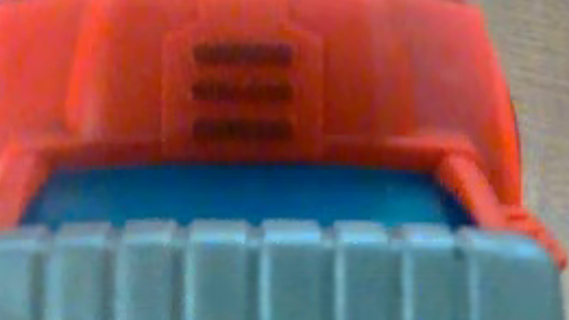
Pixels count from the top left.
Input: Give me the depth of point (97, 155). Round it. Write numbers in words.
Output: seven centimetres
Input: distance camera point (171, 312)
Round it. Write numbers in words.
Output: six centimetres
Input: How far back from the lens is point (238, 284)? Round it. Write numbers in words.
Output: six centimetres
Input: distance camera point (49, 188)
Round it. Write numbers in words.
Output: seven centimetres
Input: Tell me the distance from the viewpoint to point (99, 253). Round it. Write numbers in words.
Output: six centimetres
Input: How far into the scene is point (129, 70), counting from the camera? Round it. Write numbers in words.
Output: seven centimetres
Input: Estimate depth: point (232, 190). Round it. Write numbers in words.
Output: seven centimetres
